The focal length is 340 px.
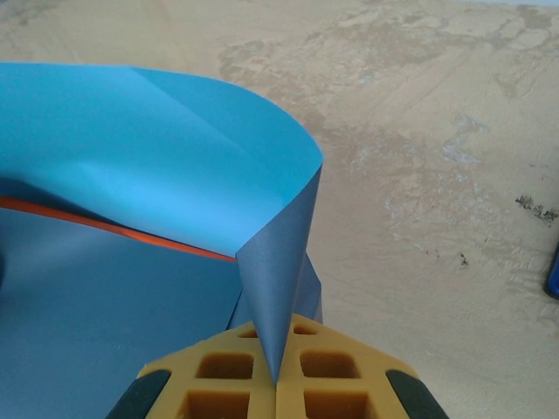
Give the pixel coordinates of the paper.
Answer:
(148, 144)

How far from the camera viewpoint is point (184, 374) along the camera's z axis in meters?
0.063

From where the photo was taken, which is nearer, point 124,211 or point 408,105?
point 124,211

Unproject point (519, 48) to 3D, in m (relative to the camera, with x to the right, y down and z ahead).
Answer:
(0.247, -0.162, 0.348)

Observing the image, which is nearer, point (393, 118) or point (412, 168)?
point (412, 168)

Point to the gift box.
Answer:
[113,229]

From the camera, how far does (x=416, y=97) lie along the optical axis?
1.098 ft

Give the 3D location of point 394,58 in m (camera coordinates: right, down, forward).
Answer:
(0.125, -0.159, 0.367)

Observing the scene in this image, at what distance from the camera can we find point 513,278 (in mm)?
237

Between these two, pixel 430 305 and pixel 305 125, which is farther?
pixel 305 125

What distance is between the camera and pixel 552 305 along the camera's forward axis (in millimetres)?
224

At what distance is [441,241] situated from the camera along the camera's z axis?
258 millimetres

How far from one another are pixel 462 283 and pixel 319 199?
0.123m

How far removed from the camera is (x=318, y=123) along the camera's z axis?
0.335 metres

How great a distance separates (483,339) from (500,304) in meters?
0.028

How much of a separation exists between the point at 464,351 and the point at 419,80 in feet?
0.836

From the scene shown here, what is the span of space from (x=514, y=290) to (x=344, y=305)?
0.115 m

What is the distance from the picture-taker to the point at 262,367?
2.58 inches

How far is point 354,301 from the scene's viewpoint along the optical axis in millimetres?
245
